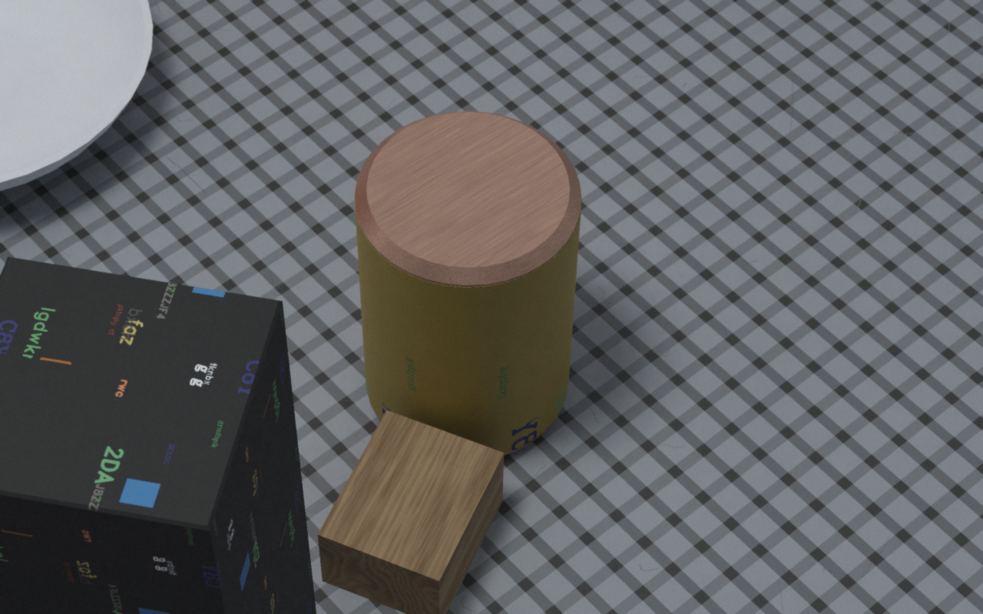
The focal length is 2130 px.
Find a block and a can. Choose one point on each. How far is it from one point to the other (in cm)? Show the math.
Block: pixel (412, 516), depth: about 70.9 cm
Can: pixel (468, 275), depth: about 67.2 cm
Gap across the image: about 8.2 cm
Depth gap = 70.9 - 67.2 = 3.7 cm
Straight-line distance = sqrt(gap across the image^2 + depth gap^2) = sqrt(8.2^2 + 3.7^2) = 9.0 cm
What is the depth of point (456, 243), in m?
0.68
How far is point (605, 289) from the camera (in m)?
0.81
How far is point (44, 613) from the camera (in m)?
0.55
